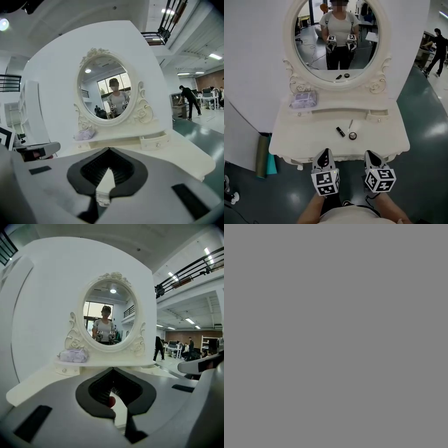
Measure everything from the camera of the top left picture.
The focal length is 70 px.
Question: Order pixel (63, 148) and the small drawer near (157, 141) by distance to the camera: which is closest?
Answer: the small drawer near (157, 141)

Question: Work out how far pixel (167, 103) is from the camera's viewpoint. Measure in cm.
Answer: roughly 44.5 centimeters

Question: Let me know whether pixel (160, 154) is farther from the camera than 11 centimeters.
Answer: yes

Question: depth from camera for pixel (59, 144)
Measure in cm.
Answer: roughly 15.5 centimeters

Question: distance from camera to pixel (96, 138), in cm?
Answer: roughly 44.8 centimeters

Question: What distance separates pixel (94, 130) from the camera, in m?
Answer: roughly 0.543 meters

